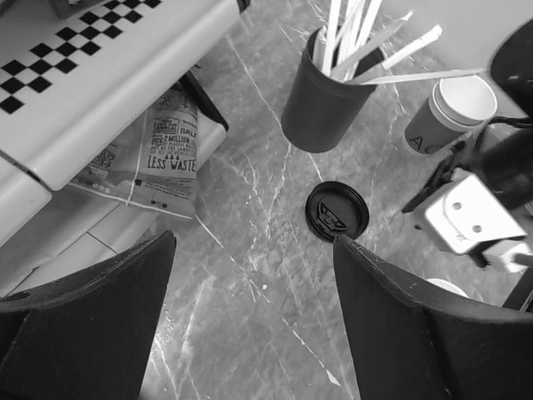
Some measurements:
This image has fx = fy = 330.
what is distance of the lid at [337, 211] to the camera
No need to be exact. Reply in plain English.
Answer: Seen from the camera, the lid at [337, 211] lies at a depth of 473 millimetres.
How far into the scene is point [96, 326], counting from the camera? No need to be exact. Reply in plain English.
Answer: In camera coordinates, point [96, 326] has a depth of 83 millimetres.
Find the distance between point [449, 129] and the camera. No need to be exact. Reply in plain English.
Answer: Point [449, 129] sits 475 millimetres from the camera.
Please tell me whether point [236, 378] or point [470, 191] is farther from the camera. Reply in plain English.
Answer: Comparing point [236, 378] with point [470, 191], the object at greater depth is point [236, 378].
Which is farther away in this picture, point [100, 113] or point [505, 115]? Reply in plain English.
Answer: From the camera's viewpoint, the farther of point [100, 113] and point [505, 115] is point [505, 115].
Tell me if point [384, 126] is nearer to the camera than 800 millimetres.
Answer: yes
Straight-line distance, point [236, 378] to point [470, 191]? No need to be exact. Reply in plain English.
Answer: Taking depth into account, point [236, 378] and point [470, 191] are 324 millimetres apart.
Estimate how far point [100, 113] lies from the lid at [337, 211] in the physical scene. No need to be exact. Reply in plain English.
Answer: Point [100, 113] lies at a distance from the lid at [337, 211] of about 337 millimetres.
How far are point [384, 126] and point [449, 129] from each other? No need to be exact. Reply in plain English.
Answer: The straight-line distance between point [384, 126] and point [449, 129] is 118 millimetres.
